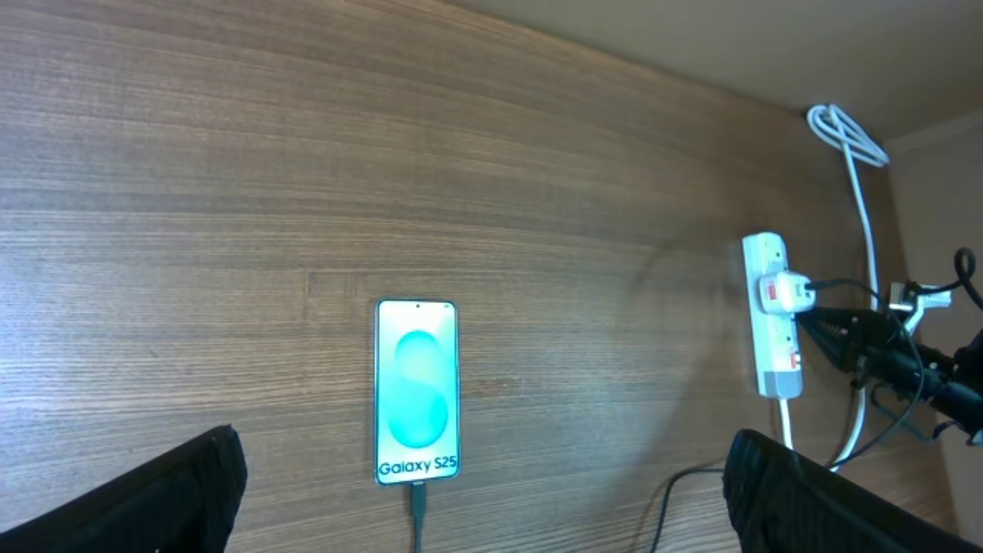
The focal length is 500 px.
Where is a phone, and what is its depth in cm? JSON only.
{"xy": [418, 386], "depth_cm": 40.9}
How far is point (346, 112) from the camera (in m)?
0.427
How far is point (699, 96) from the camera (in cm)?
65.1
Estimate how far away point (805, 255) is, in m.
0.698
